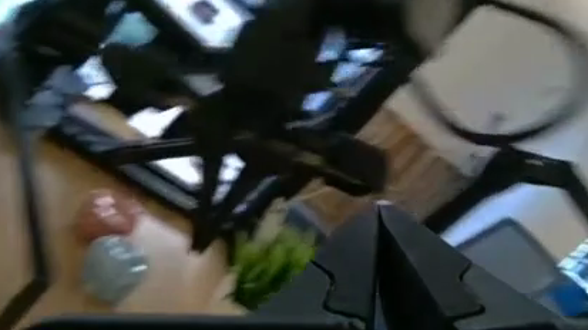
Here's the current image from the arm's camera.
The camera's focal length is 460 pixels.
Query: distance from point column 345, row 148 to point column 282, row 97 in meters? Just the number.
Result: 0.051
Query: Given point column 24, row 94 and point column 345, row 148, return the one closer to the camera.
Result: point column 345, row 148
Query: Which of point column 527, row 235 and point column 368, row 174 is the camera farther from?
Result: point column 527, row 235
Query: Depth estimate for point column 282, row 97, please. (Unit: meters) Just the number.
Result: 0.282
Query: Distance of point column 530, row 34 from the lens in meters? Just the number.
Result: 2.999
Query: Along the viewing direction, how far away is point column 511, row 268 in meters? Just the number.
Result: 1.695
